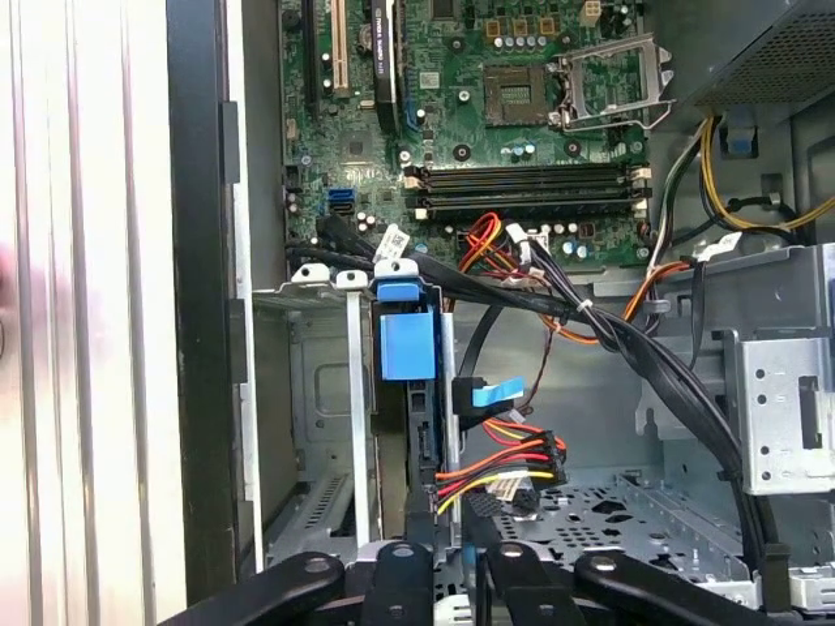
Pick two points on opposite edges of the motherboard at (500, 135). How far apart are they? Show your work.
True size ≈ 24.2 cm
Endpoints: (283, 135), (645, 135)
Apparent size = 645 - 283 = 362 px
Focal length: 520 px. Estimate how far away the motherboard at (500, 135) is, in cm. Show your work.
Distance from the camera = focal length × true size / apparent size = 520 × 24.2 / 362 = 34.8 cm
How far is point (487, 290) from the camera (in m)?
0.28
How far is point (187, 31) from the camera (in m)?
0.19
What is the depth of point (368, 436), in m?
0.21
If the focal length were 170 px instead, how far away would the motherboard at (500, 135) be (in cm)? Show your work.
Distance from the camera = focal length × true size / apparent size = 170 × 24.2 / 362 = 11.4 cm
